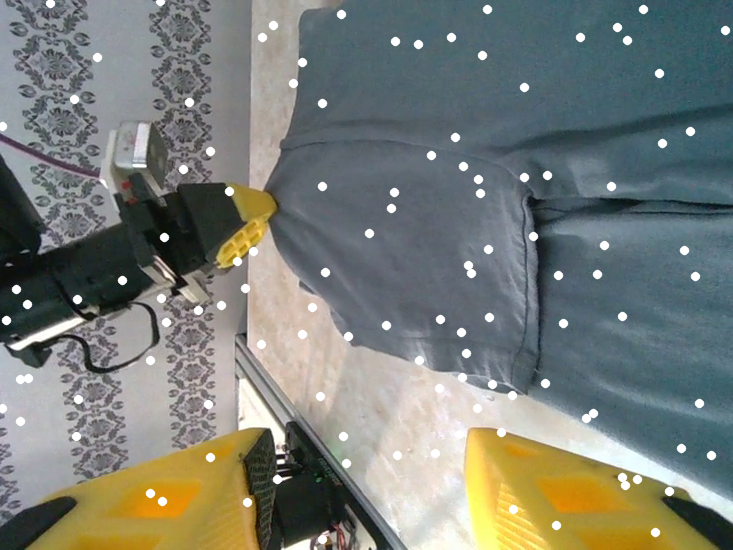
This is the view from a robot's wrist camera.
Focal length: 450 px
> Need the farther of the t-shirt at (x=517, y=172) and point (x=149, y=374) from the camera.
That would be point (x=149, y=374).
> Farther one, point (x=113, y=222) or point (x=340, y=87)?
Probably point (x=113, y=222).
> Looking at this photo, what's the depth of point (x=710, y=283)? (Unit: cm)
It's about 17.2cm away.
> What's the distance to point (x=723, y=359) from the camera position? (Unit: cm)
17.1cm, roughly.
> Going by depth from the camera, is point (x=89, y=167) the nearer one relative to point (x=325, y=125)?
Nope
